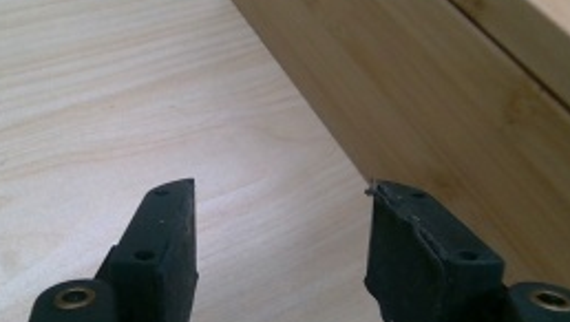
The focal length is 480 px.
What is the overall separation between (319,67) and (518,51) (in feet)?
0.269

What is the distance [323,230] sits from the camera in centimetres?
16.3

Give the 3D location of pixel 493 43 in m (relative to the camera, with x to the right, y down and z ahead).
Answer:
(0.046, -0.026, 0.112)

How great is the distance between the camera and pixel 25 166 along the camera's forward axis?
0.532 feet

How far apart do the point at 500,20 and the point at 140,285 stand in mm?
91

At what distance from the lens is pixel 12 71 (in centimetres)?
18.6

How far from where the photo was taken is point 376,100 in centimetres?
15.5

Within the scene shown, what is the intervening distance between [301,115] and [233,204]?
0.049 m

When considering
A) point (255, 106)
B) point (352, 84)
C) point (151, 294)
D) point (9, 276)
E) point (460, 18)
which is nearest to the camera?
point (151, 294)

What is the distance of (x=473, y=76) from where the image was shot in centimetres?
11.9

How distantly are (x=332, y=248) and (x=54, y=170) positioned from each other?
0.329 ft

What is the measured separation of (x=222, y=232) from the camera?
0.158 m

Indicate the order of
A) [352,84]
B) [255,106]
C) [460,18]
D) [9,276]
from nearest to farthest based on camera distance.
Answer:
[460,18]
[9,276]
[352,84]
[255,106]

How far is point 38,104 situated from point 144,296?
136 millimetres

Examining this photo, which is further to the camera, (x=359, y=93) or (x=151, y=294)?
(x=359, y=93)

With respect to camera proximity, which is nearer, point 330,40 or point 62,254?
point 62,254

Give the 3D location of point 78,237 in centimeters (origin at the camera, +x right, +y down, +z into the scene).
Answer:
(-6.7, 2.5, 15.0)

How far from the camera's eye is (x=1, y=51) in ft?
0.629

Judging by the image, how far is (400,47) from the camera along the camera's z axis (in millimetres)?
138

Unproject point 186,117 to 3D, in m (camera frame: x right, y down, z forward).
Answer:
(-0.038, -0.016, 0.184)

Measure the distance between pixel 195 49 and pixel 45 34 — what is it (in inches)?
2.54

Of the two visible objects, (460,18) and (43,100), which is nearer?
(460,18)

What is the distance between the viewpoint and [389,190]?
0.096 m
